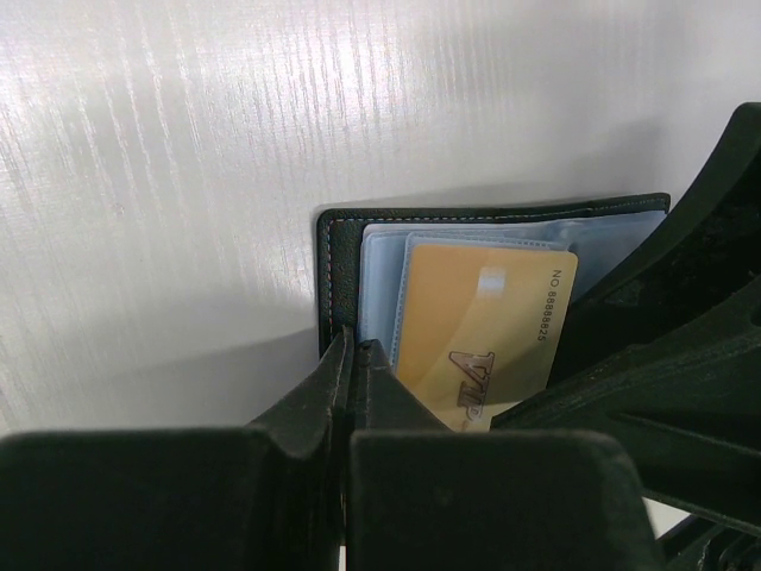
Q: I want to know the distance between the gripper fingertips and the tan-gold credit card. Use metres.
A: Around 0.040m
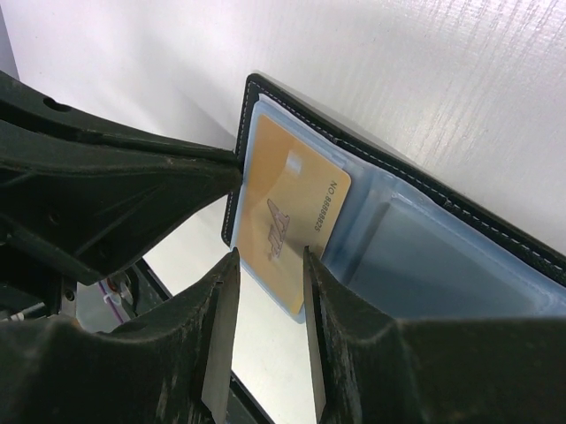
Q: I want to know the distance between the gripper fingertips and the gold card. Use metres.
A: Around 0.032m
